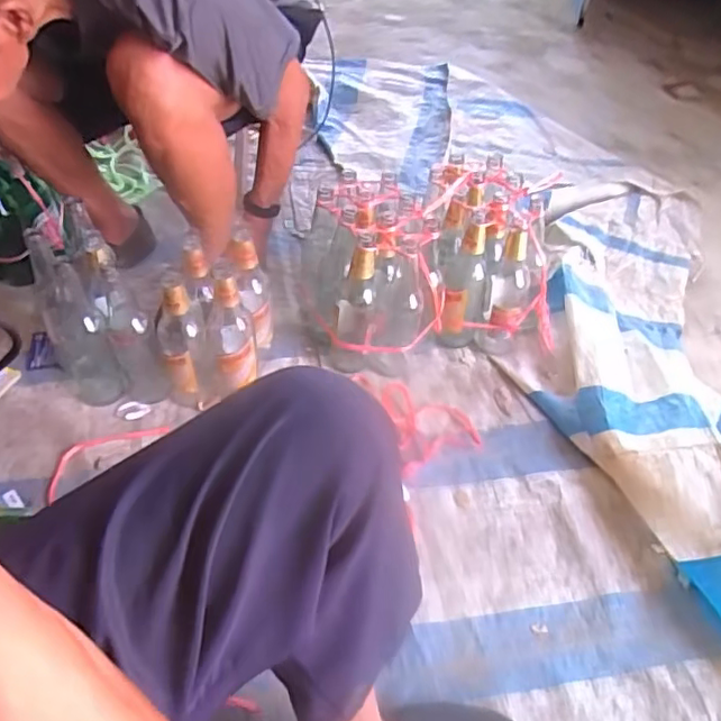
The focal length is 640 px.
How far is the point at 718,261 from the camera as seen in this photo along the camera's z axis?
140.6 centimetres

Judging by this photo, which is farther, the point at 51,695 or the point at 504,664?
the point at 504,664

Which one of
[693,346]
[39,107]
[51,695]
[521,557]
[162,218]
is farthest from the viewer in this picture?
[162,218]

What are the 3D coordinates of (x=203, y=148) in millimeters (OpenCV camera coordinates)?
(-217, -294, 878)

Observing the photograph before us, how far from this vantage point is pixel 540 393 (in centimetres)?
107.9

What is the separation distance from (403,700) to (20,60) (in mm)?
844

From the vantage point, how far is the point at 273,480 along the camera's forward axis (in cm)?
40.2

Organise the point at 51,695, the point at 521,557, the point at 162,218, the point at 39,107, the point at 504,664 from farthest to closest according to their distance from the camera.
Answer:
the point at 162,218, the point at 39,107, the point at 521,557, the point at 504,664, the point at 51,695

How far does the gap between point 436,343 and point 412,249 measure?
0.772ft

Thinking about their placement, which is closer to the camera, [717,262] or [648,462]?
[648,462]

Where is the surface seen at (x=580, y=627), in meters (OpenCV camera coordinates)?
(0.273, 0.331, 0.818)

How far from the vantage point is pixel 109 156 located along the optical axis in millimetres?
1480

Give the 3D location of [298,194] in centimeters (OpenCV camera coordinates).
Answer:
(-14.3, -38.1, 146.3)

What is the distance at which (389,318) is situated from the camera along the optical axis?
102.4 cm

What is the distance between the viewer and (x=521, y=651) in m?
0.79

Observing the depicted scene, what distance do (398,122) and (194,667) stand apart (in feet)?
5.31

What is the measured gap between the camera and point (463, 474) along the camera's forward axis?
3.184 feet

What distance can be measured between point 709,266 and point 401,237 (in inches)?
32.19

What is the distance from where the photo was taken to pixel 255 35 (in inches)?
32.87

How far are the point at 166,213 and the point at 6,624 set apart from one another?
47.06 inches

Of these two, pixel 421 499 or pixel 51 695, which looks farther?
pixel 421 499

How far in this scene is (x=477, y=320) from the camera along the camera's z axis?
115.1 cm

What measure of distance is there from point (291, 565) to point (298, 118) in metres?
0.76
